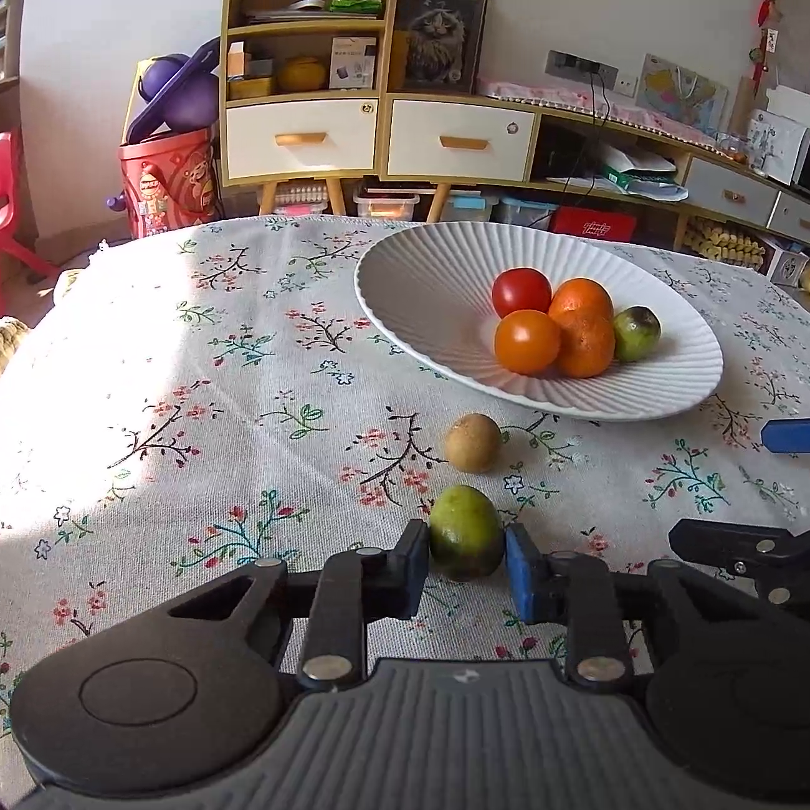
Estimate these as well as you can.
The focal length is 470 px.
Tell me how wide the brown fruit @ (472, 442) is. A rough figure will do. Answer: 23 mm
Please identify which of the desk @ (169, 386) and the white plate is nearest the camera. Answer: the desk
Tell me which of the brown fruit @ (472, 442) and the green fruit @ (466, 531) sits nearer to the lens. Answer: the green fruit
